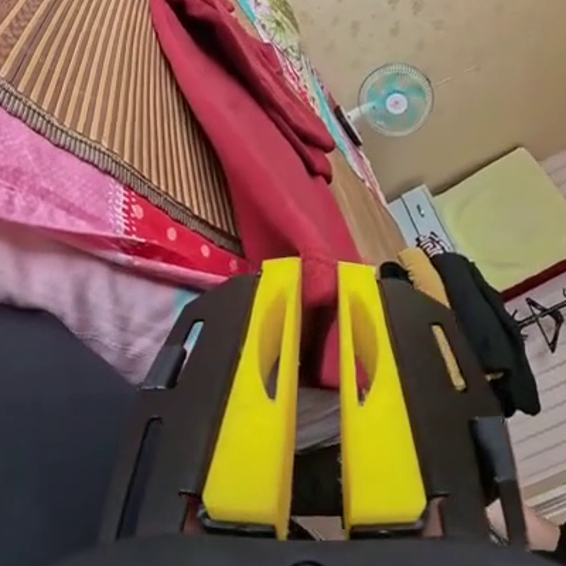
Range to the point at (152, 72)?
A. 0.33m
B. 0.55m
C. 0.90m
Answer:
A
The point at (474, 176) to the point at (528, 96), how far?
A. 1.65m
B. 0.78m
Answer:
B
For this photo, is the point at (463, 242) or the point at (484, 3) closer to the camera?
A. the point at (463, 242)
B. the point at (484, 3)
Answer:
B
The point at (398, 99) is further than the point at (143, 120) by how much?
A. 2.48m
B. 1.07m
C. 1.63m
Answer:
C
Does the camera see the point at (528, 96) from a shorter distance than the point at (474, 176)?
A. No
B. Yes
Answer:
B
